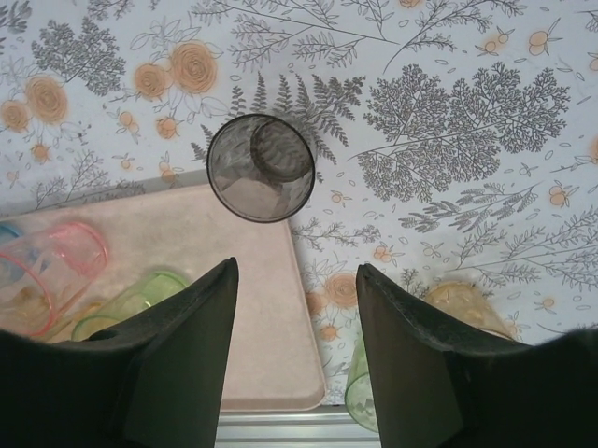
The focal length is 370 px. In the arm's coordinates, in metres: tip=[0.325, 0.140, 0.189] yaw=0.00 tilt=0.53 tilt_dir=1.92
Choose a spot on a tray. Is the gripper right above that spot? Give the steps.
Tray: pixel (181, 231)
Where the gripper would land: (340, 170)
Error right in the image ≈ -0.150 m
Error up in the image ≈ -0.065 m
Image right, in the arm's axes = (cos(yaw), sin(yaw)) = (cos(0.00), sin(0.00)) = (1.000, 0.000)
Image up, in the arm's axes = (-sin(yaw), cos(yaw)) = (0.000, 1.000)
Move = error right × image right + error up × image up = -0.150 × (1.000, 0.000) + (-0.065) × (0.000, 1.000) = (-0.150, -0.065) m
Goal = tip + move = (0.325, 0.140) + (-0.150, -0.065) = (0.175, 0.075) m
Distance to move = √((-0.150)² + (-0.065)²) = 0.163 m
Lined up (within 0.02 m)? 0.163 ≥ 0.02, so no
